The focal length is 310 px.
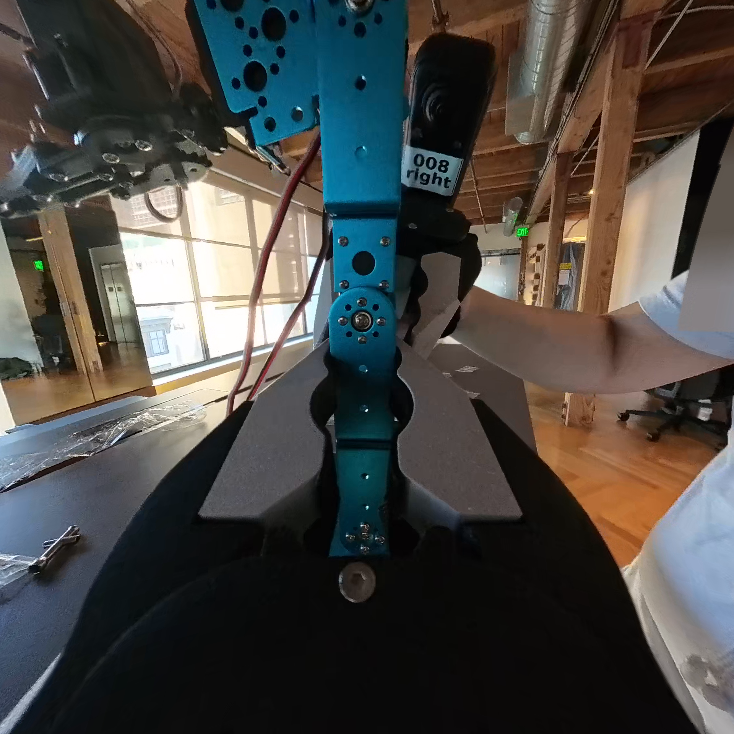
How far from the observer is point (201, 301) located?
416.1cm

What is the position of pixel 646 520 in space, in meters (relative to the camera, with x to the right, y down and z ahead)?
(1.502, 0.825, 1.656)

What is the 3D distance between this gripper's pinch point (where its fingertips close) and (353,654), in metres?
0.12

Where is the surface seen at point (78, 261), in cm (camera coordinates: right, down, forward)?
(-229.7, -84.3, 245.6)

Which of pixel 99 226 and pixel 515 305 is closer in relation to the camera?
pixel 515 305

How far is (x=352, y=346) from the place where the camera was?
0.11 m

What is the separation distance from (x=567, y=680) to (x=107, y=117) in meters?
0.16

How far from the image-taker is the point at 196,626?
0.04 metres

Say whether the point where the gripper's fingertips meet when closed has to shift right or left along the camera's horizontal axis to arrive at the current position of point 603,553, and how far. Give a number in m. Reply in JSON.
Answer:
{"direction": "right", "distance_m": 0.044}

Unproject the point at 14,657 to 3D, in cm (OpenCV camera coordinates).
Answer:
(-22.0, 18.2, 19.3)

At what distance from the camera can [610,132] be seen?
219.8 centimetres

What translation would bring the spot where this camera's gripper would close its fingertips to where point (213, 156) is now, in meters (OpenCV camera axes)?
(-1.894, -2.583, 3.648)

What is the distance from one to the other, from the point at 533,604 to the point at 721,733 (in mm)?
334

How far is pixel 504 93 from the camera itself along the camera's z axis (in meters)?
3.29

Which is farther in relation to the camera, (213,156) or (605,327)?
(213,156)

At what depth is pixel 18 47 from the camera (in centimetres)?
207.8

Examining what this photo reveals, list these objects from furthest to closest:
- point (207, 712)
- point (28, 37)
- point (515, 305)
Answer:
1. point (28, 37)
2. point (515, 305)
3. point (207, 712)

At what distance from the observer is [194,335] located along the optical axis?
4.11 m

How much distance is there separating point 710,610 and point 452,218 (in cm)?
33.2

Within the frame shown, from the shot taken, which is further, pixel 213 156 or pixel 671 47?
pixel 213 156

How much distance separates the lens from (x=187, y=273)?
155.57 inches

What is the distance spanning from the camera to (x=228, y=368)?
167.76 inches

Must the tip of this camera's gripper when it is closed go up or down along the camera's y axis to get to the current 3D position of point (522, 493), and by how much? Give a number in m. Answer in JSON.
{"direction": "down", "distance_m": 0.042}

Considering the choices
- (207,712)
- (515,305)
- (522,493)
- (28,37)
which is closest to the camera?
(207,712)

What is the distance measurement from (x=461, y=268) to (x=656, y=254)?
6065 millimetres

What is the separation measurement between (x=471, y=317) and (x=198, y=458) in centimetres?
28.1

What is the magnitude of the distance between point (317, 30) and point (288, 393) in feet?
0.33
